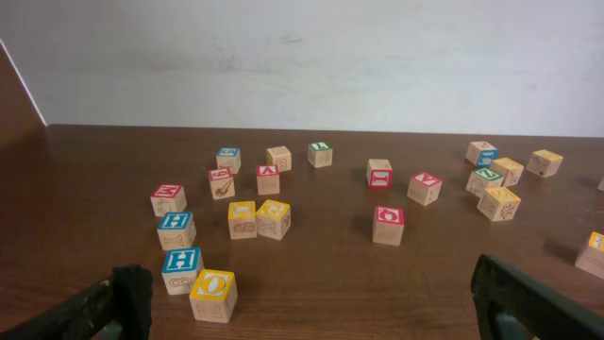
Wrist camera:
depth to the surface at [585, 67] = 55 centimetres.
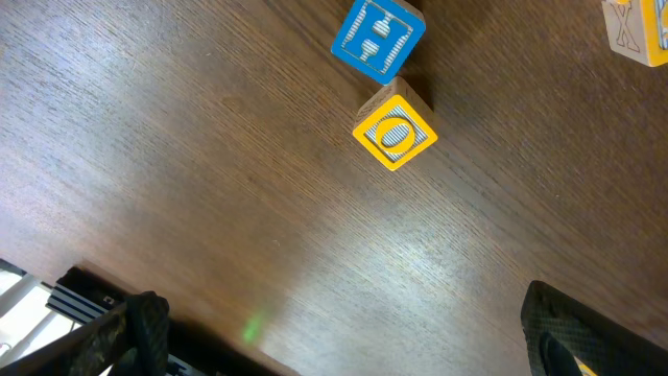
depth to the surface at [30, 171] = 27 centimetres.
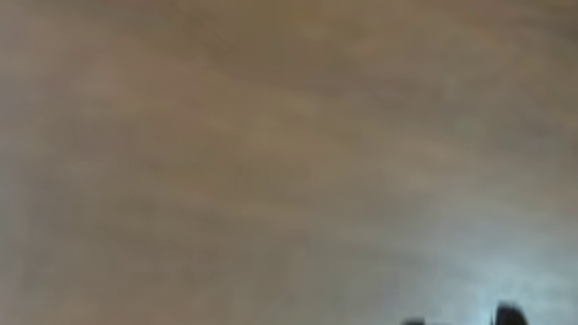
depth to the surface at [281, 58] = 24 centimetres.
